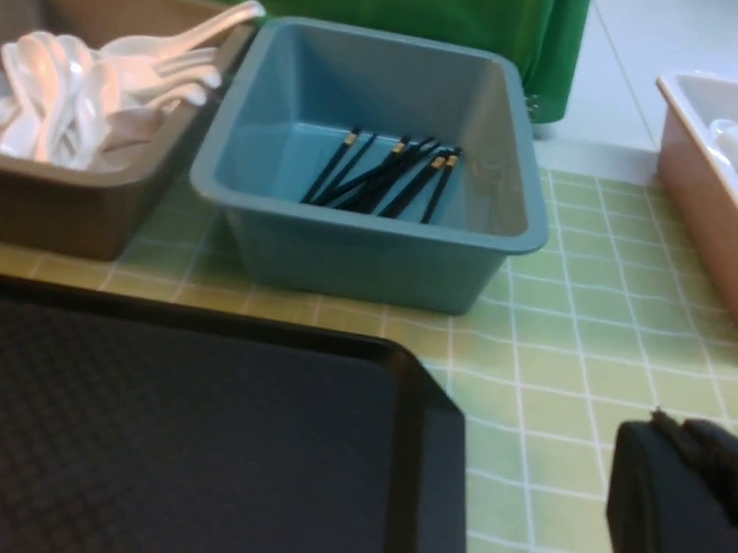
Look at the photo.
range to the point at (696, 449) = 104 millimeters.
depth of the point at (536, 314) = 511 millimeters.
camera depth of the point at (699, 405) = 458 millimeters.
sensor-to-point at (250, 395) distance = 411 millimeters.
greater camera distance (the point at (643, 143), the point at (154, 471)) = The point at (643, 143).
